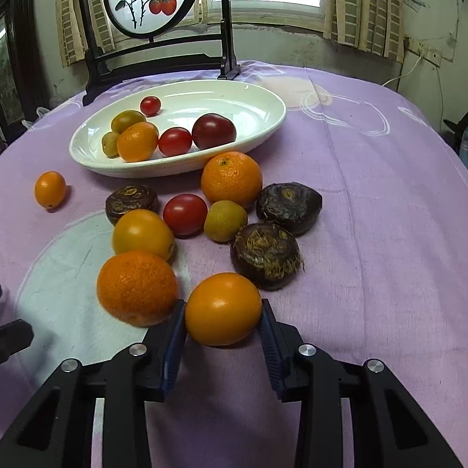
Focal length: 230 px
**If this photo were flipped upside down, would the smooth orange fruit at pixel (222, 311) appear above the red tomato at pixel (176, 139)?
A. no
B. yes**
B. yes

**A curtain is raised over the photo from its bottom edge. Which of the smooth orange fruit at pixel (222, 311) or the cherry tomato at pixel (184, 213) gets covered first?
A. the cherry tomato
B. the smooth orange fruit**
B. the smooth orange fruit

